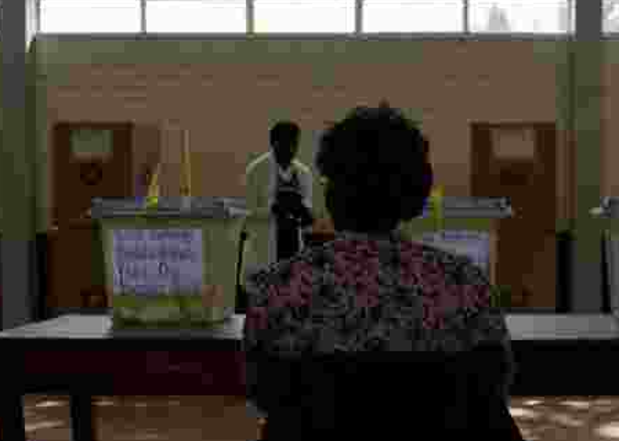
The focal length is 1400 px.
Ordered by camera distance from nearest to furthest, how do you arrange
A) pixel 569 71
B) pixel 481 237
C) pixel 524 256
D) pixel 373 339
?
1. pixel 373 339
2. pixel 481 237
3. pixel 524 256
4. pixel 569 71

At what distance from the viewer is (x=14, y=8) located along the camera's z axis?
30.8 ft

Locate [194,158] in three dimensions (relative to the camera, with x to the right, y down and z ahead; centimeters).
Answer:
(-77, -41, 949)

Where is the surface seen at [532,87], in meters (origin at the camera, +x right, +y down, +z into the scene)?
(1.50, -0.89, 9.42)

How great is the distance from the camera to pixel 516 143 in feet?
27.4

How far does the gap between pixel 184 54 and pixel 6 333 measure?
676 cm

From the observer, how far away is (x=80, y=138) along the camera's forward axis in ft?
27.1

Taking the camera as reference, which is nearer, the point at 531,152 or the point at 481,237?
the point at 481,237

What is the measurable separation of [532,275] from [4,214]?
363 centimetres

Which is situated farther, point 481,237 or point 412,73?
point 412,73

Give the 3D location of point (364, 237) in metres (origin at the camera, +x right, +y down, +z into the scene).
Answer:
(0.09, 0.03, 2.27)

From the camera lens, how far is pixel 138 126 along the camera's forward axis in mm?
8474

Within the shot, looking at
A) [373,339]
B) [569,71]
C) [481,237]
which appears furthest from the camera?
[569,71]

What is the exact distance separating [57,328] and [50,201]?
6.48m

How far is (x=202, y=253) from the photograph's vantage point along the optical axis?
2.89 m

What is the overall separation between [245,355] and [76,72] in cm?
762

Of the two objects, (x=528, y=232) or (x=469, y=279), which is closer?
(x=469, y=279)

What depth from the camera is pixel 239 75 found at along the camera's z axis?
9.55 m

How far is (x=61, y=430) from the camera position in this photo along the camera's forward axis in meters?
5.99

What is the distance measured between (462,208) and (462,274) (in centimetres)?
86

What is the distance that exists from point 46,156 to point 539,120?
3327 millimetres

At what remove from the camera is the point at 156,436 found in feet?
19.1

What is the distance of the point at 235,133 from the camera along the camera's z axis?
31.2ft
